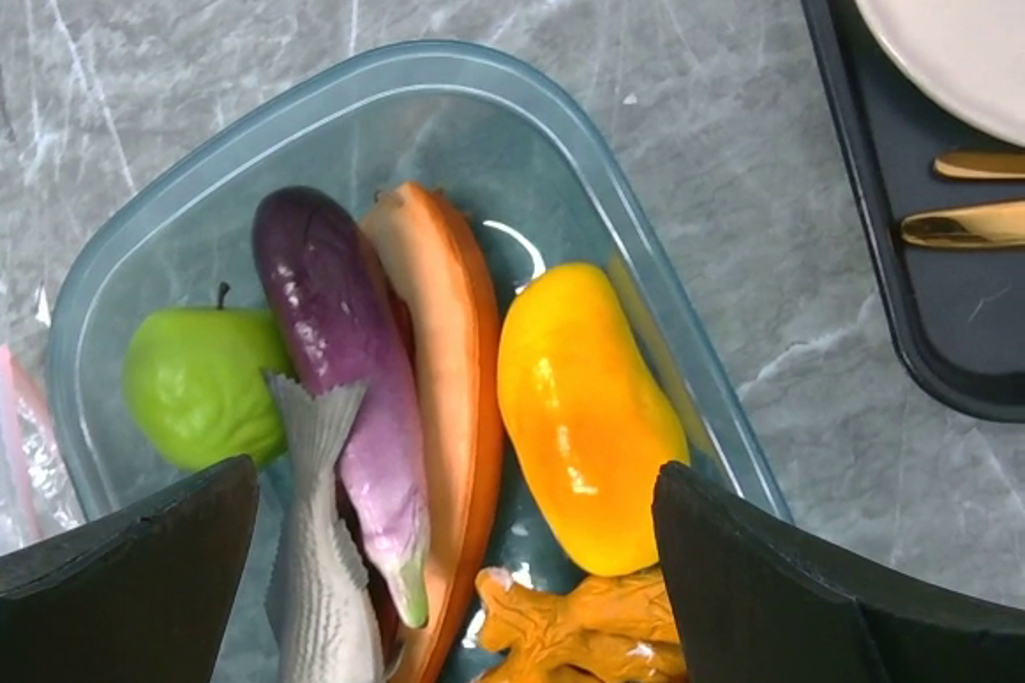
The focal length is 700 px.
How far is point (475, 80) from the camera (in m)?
0.226
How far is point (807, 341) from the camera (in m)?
0.272
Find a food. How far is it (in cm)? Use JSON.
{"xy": [591, 420], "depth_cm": 24.8}
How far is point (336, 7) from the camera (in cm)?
32.2
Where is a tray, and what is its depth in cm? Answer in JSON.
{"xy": [951, 304], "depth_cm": 25.4}
